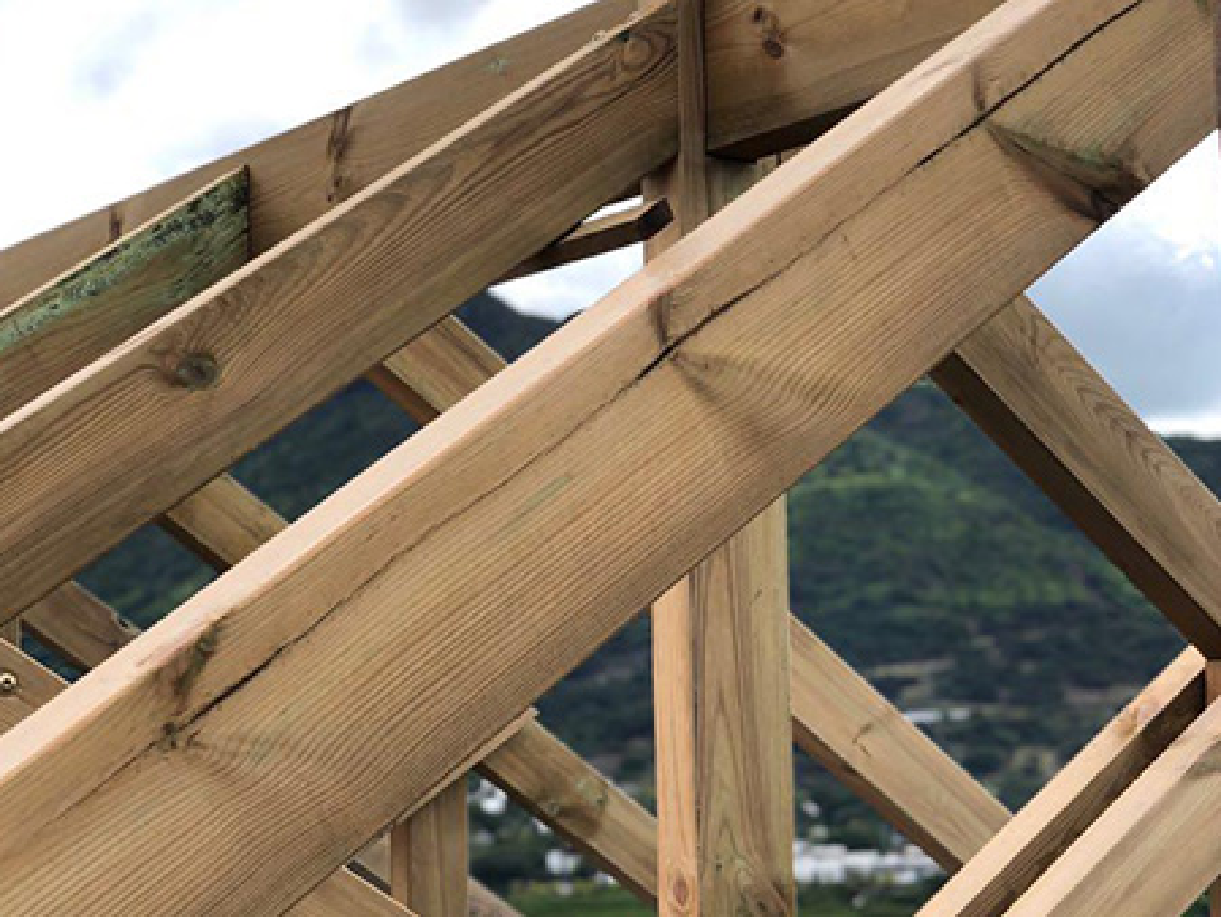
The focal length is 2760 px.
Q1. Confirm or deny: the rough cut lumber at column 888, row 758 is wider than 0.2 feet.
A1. Yes.

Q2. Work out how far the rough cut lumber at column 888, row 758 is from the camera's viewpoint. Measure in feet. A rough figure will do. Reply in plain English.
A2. The image puts the rough cut lumber at column 888, row 758 at a depth of 9 feet.

